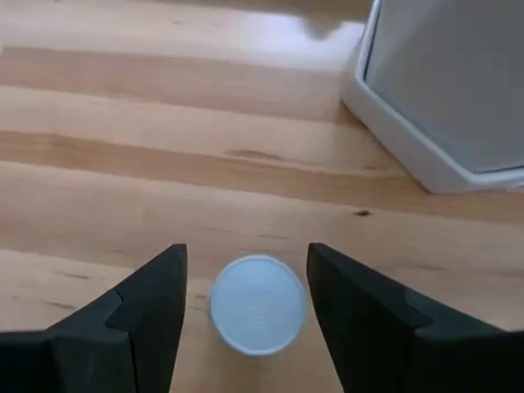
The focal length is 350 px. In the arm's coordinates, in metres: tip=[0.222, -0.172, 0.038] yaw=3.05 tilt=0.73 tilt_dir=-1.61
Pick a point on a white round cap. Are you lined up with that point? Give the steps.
White round cap: pixel (258, 304)
Spot straight below the gripper: (254, 256)
Gap right in the picture ≈ 0.000 m
Gap up in the picture ≈ -0.015 m
Picture right, in the arm's axes = (cos(yaw), sin(yaw)) = (cos(3.05), sin(3.05)) = (-0.996, 0.091)
Picture up, in the arm's axes = (-sin(yaw), cos(yaw)) = (-0.091, -0.996)
Move = gap right × picture right + gap up × picture up = 0.000 × (-0.996, 0.091) + (-0.015) × (-0.091, -0.996) = (0.001, 0.015) m
Goal = tip + move = (0.222, -0.172) + (0.001, 0.015) = (0.223, -0.157) m
Length of the move = √(0.001² + 0.015²) = 0.015 m
Lined up (within 0.02 m)? 0.015 < 0.02, so yes
